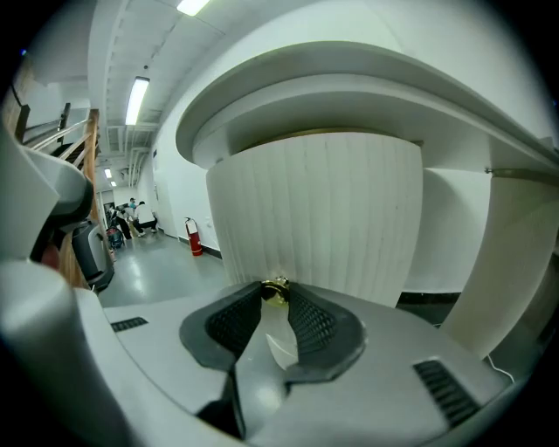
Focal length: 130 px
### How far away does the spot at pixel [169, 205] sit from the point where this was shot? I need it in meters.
Its depth is about 1.925m.

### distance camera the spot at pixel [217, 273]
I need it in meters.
I'd estimate 1.100m.

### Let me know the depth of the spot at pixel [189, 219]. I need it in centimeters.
Its depth is about 133.6cm.

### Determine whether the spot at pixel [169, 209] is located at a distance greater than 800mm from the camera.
Yes

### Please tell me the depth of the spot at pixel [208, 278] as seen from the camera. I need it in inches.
40.7in or so.

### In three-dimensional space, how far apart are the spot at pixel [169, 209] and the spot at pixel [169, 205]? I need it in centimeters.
Roughly 7.9cm.

